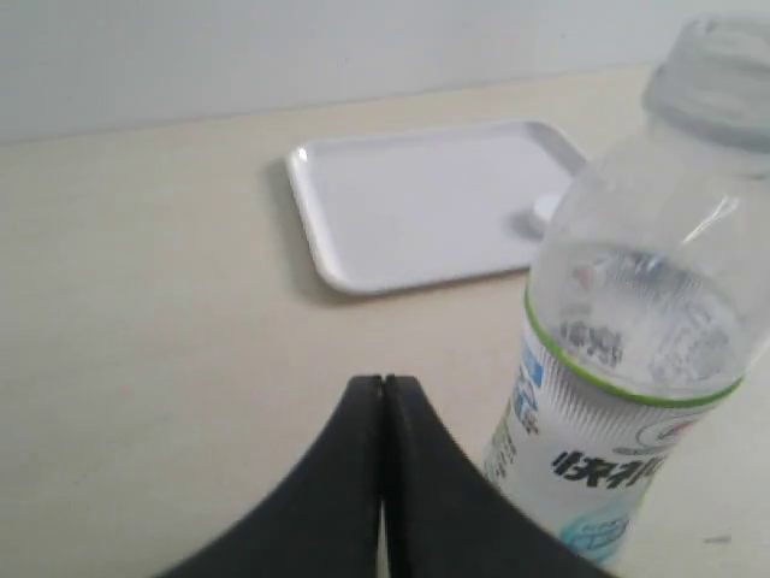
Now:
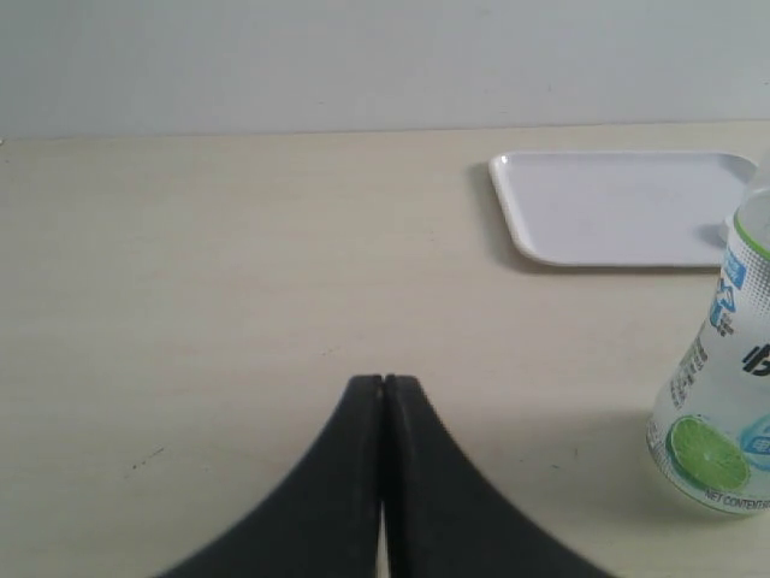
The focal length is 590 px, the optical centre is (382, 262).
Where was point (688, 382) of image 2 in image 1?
[501, 473]
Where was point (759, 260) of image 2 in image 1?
[555, 364]
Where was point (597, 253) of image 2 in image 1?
[409, 266]
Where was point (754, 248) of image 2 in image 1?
[549, 347]
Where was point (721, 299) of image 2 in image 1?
[522, 389]
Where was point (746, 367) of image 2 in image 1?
[557, 470]
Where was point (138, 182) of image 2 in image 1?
out of view
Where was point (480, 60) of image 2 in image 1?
[261, 38]
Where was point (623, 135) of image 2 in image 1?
[431, 110]
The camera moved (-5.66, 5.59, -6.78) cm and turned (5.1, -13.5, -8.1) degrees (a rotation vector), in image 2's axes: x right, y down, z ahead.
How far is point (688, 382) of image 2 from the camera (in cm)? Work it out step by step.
Same point in image 1: (501, 473)
Lens distortion: small
Corrected for the turn = (501, 473) rotated by (-5.1, 13.5, 8.1) degrees = (624, 580)
Disparity in y = 580 − 382 = 198 px
Pixels from centre = 580 − 262 = 318 px
Depth = (focal length × move down − pixels from centre × move ahead) / disparity = (590 × 5.59 − 318 × (-6.78)) / 198 = (3298.1 − (-2156.04)) / 198 = 5454.14 / 198 = 27.5 cm
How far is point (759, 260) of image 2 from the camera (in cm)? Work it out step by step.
Same point in image 1: (555, 364)
Lens distortion: small
Corrected for the turn = (555, 364) rotated by (-5.1, 13.5, 8.1) degrees = (703, 470)
Disparity in y = 470 − 260 = 210 px
Pixels from centre = 470 − 262 = 208 px
Depth = (focal length × move down − pixels from centre × move ahead) / disparity = (590 × 5.59 − 208 × (-6.78)) / 210 = (3298.1 − (-1410.24)) / 210 = 4708.34 / 210 = 22.4 cm
